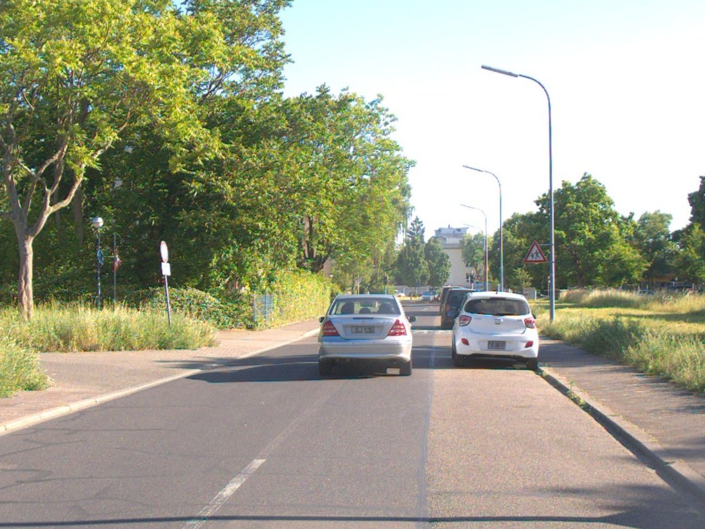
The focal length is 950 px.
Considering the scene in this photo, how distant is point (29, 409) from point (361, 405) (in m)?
4.65

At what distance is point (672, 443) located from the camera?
9.64m

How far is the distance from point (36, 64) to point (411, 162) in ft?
127

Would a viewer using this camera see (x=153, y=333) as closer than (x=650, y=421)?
No

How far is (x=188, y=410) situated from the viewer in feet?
41.6

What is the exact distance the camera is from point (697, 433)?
33.3ft

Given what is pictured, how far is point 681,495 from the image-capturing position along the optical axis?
296 inches

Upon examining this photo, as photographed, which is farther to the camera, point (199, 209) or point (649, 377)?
point (199, 209)

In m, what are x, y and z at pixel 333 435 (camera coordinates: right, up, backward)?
(-0.21, -1.74, -10.15)

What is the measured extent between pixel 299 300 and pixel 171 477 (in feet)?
135

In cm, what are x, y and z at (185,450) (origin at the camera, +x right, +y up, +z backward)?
(-167, -176, -943)

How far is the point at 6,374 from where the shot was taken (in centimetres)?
1447

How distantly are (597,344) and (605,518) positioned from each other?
55.0ft

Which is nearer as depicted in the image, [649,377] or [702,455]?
[702,455]

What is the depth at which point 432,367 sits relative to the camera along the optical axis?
65.8 ft

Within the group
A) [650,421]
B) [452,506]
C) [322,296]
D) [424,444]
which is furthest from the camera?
[322,296]

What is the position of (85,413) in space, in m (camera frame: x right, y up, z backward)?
(-3.67, -1.96, -12.91)

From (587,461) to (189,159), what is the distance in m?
23.3

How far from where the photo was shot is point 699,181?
73538mm

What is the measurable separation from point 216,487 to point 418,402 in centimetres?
599

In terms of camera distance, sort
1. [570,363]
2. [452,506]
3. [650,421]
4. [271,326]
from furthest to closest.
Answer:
[271,326], [570,363], [650,421], [452,506]

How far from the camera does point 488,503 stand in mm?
6985

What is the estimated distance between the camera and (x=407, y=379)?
55.7 ft
